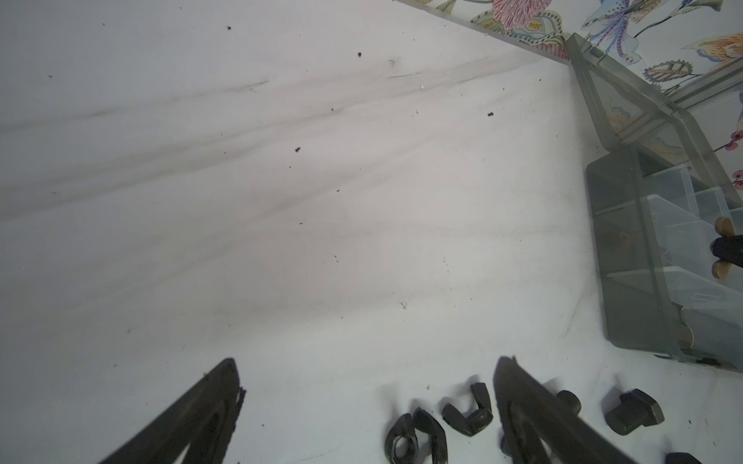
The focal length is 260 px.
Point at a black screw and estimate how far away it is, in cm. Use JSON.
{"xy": [634, 409], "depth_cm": 21.6}
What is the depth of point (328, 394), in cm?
15.1
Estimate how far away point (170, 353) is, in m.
0.13
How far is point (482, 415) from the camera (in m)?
0.17
